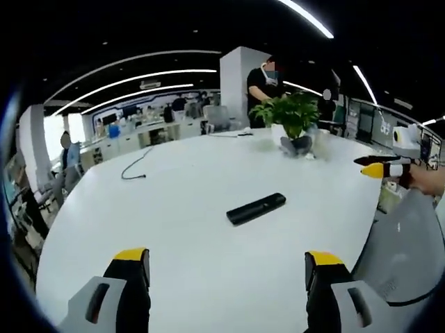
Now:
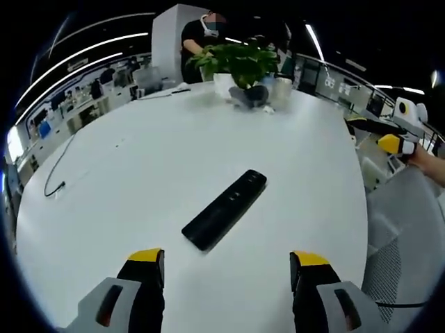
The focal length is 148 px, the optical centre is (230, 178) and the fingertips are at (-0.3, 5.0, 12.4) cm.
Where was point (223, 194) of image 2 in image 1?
[257, 202]
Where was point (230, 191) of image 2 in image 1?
[262, 201]
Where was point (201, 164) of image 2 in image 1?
[248, 186]
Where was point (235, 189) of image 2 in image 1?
[265, 201]
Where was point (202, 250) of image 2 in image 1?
[234, 223]
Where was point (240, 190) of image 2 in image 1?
[268, 202]
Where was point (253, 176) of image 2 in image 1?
[278, 197]
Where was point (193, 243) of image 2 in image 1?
[230, 219]
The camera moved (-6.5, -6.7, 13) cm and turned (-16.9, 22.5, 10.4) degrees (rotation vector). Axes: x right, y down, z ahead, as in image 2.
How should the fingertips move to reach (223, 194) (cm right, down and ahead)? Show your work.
In image 1: (257, 202)
Lens distortion: small
Without the rotation = (257, 202) rotated by (16.9, -22.5, -10.4) degrees = (198, 158)
Shift in y = 158 - 194 = -36 px
Pixels from centre = 158 - 178 = -20 px
Depth = (focal length × move down - pixels from centre × move ahead) / shift = (148 × (-6.7) - (-20) × 13) / (-36) = (-991.6 - (-260)) / (-36) = -731.6 / (-36) = 20.3 cm
Right of the camera = (x - centre x) × depth / focal length = (223 - 230) × 20.3 / 148 = -1.0 cm
Down from the camera = (y - centre y) × depth / focal length = (194 - 178) × 20.3 / 148 = 2.2 cm
Offset = (right, down, depth) - fingertips = (-1.0, 2.2, 20.3) - (-0.3, 5.0, 12.4) = (-0.7, -2.8, 7.9) cm
Between the fingers? no
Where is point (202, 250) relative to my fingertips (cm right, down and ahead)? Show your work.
In image 1: (234, 223)
Lens distortion: small
Without the rotation = (234, 223) rotated by (16.9, -22.5, -10.4) degrees = (179, 183)
Shift in y = 183 - 250 = -67 px
Pixels from centre = 183 - 178 = 5 px
Depth = (focal length × move down - pixels from centre × move ahead) / shift = (148 × (-6.7) - 5 × 13) / (-67) = (-991.6 - 65) / (-67) = -1056.6 / (-67) = 15.8 cm
Right of the camera ≈ -3.3 cm
Down from the camera ≈ 8.5 cm
Offset = (right, down, depth) - fingertips = (-3.3, 8.5, 15.8) - (-0.3, 5.0, 12.4) = (-3.0, 3.5, 3.4) cm
Between the fingers? no
